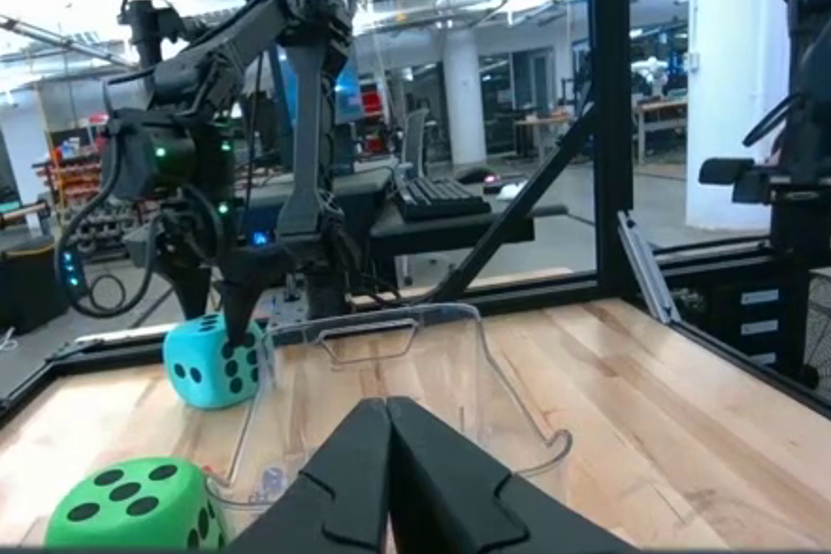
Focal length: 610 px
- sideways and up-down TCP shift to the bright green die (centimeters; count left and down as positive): 11.1, 14.8
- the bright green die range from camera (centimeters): 31.8
